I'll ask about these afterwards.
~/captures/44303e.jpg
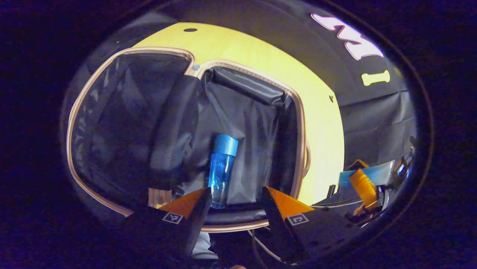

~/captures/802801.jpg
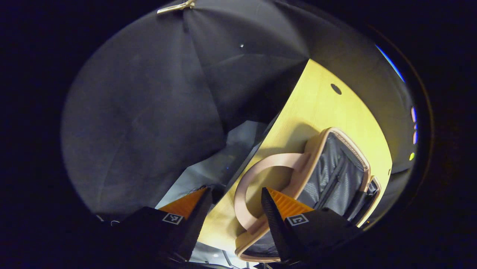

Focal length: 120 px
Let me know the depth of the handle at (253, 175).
approximately 146 millimetres

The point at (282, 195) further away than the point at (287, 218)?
yes

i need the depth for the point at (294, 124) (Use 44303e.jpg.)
approximately 231 millimetres

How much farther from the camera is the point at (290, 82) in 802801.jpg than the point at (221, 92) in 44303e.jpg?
257 millimetres

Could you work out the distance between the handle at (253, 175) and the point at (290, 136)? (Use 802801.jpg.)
approximately 108 millimetres

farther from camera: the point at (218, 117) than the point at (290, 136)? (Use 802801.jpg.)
yes

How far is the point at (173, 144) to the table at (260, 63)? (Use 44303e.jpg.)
approximately 392 millimetres

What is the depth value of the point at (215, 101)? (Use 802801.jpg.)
approximately 404 millimetres

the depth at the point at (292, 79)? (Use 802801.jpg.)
approximately 463 millimetres

